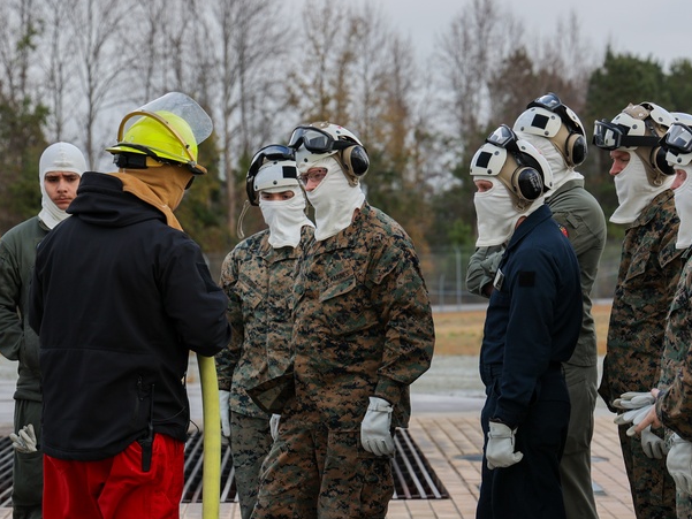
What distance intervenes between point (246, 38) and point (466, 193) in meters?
11.3

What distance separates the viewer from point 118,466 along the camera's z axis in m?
4.09

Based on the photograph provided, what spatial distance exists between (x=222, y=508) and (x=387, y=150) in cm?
3804

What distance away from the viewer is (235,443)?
6.41 m

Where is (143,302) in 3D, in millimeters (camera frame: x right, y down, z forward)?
(-679, 143, 4147)

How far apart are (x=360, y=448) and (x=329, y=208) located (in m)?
1.09

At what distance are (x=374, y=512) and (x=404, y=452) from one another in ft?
16.3

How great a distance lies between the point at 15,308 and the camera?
577cm

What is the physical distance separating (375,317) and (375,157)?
37031mm

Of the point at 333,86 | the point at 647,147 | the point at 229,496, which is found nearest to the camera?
the point at 647,147

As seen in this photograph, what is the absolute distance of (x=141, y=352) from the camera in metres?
4.15

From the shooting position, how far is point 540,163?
5148 mm

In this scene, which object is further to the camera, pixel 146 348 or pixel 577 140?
pixel 577 140

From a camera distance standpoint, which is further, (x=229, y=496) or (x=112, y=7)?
(x=112, y=7)

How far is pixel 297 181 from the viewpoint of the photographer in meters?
6.41

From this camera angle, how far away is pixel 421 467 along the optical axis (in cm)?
946

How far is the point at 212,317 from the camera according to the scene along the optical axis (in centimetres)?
416

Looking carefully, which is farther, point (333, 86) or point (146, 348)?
point (333, 86)

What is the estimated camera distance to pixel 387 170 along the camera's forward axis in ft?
140

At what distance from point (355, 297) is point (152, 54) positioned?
138 feet

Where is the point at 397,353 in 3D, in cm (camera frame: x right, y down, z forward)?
(23, 41, 533)

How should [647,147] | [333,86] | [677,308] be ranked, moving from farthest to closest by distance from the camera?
1. [333,86]
2. [647,147]
3. [677,308]

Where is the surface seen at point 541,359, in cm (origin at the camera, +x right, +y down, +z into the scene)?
(78, 40, 483)
